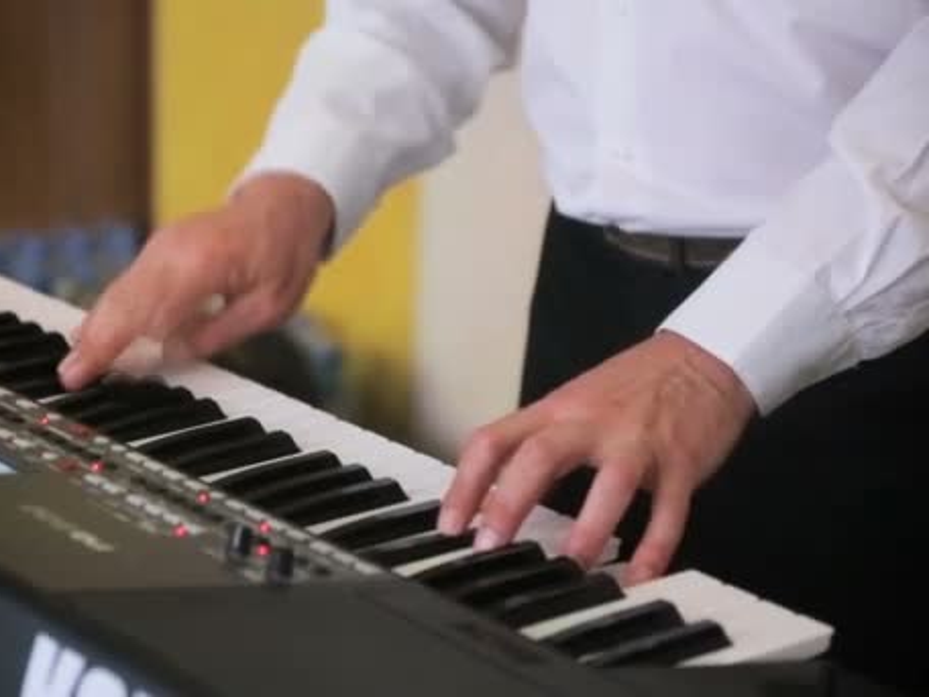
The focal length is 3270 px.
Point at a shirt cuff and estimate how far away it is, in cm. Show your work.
Position in the image: (767, 325)
Edge pixels: (703, 284), (840, 369)
Size in pixels = √((840 − 703)² + (369 − 284)²) = 161 px
Physical size ≈ 8.7 cm
Distance from the camera = focal length × physical size / size in pixels = 3270 × 8.7 / 161 = 176.7 cm
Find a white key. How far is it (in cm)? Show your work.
Position in the image: (720, 608)
Edge pixels: (528, 628), (830, 632)
Size in pixels = √((830 − 528)² + (632 − 628)²) = 302 px
Physical size ≈ 14.3 cm
Distance from the camera = focal length × physical size / size in pixels = 3270 × 14.3 / 302 = 154.8 cm
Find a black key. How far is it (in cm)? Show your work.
Position in the image: (665, 647)
Edge pixels: (583, 663), (726, 634)
Size in pixels = √((726 − 583)² + (663 − 634)²) = 146 px
Physical size ≈ 6.7 cm
Distance from the camera = focal length × physical size / size in pixels = 3270 × 6.7 / 146 = 150.1 cm
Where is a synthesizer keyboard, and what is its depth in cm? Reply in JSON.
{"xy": [392, 465], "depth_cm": 176.1}
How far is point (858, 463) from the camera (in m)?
1.942
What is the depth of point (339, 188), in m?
2.113
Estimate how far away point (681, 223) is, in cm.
198.1
